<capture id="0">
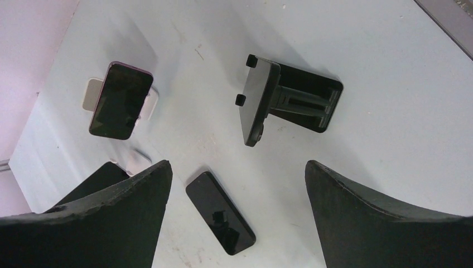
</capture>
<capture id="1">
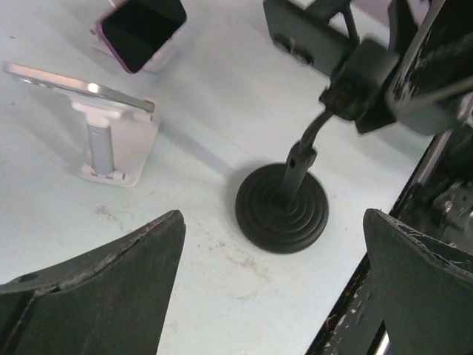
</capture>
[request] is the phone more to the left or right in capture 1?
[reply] left
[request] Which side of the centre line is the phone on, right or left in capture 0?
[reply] left
